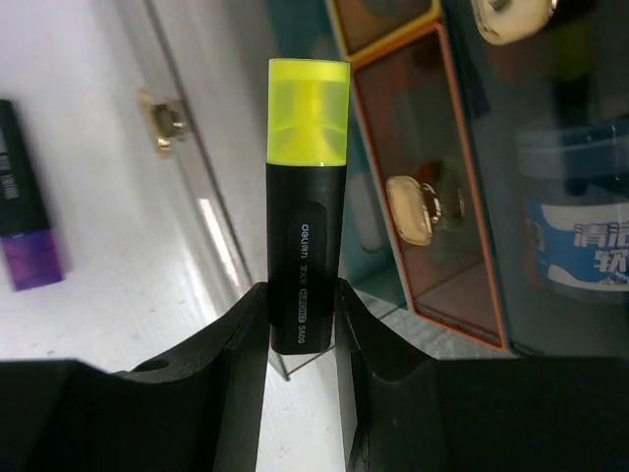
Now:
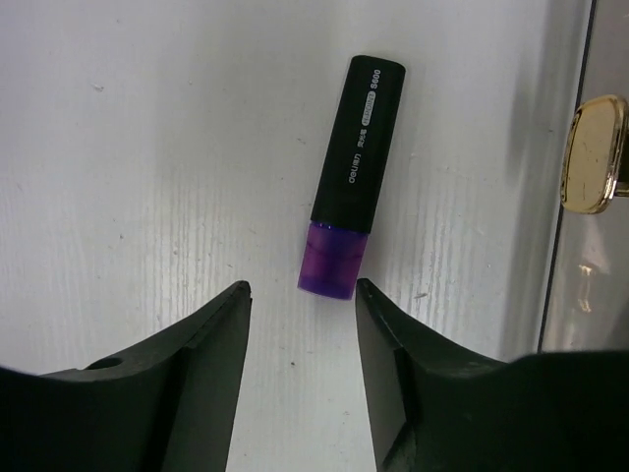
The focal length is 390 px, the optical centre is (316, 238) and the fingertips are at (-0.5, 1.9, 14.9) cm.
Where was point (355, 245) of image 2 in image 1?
[45, 239]
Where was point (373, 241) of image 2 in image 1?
[58, 230]
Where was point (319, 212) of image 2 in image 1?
[4, 228]
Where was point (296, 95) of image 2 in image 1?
out of view
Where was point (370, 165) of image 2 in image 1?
[24, 179]
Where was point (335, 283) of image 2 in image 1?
[45, 273]
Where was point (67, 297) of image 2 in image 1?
out of view
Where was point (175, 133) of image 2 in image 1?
out of view
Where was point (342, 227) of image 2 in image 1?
[31, 230]
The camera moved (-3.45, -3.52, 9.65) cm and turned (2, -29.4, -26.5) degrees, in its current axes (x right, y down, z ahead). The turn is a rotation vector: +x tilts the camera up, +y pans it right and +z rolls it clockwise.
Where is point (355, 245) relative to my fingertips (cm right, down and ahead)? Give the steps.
Same point in image 1: (45, 239)
Lens distortion: too large to triangulate
Estimated depth ≈ 17.2 cm
Right of the camera = (x - centre x) × depth / focal length = (355 - 316) × 17.2 / 390 = 1.7 cm
Down from the camera = (y - centre y) × depth / focal length = (245 - 238) × 17.2 / 390 = 0.3 cm
From the fingertips = (right, down, depth) - fingertips = (1.7, 0.3, 17.2) - (-0.5, 1.9, 14.9) = (2.2, -1.6, 2.3) cm
Would the fingertips close on that exact spot? no
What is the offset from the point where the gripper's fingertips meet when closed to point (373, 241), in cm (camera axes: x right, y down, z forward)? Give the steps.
Same point in image 1: (58, 230)
Lens distortion: small
Corrected for the turn = (58, 230) rotated by (-2, 29.4, 26.5) degrees = (304, 189)
Shift in x = 304 - 373 = -69 px
Pixels from centre = 304 - 316 = -12 px
Depth = (focal length × move right - pixels from centre × move ahead) / shift = (390 × (-3.45) - (-12) × 9.65) / (-69) = (-1345.5 - (-115.8)) / (-69) = -1229.7 / (-69) = 17.8 cm
Right of the camera = (x - centre x) × depth / focal length = (373 - 316) × 17.8 / 390 = 2.6 cm
Down from the camera = (y - centre y) × depth / focal length = (241 - 238) × 17.8 / 390 = 0.1 cm
From the fingertips = (right, down, depth) - fingertips = (2.6, 0.1, 17.8) - (-0.5, 1.9, 14.9) = (3.1, -1.8, 2.9) cm
Would the fingertips close on that exact spot? no
